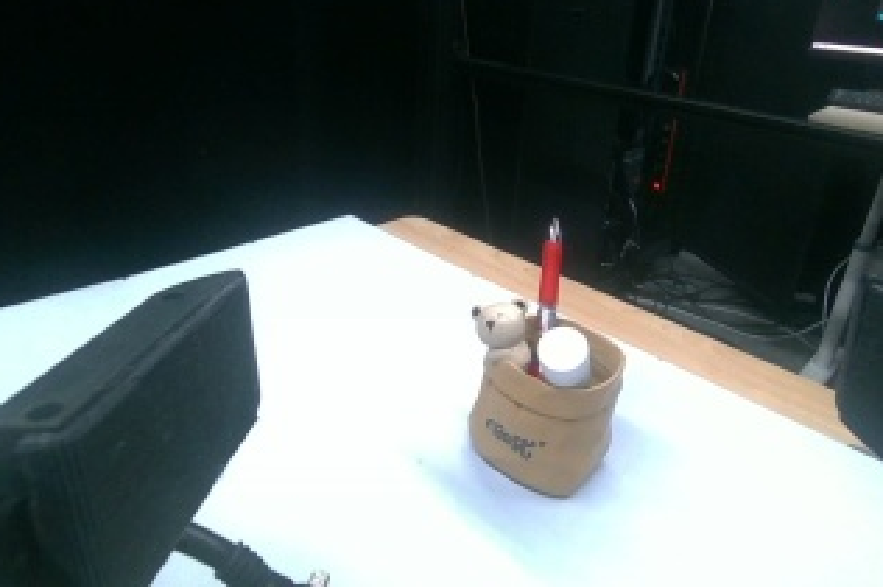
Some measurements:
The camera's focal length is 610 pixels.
Operator: Looking at this photo, what's the depth of the white cylinder?
(A) 303 millimeters
(B) 553 millimeters
(C) 91 millimeters
(D) 166 millimeters
Robot: A
Operator: Before the grasp: does the white cylinder fit within a 10 millimeters grip aperture?
(A) Yes
(B) No
Robot: B
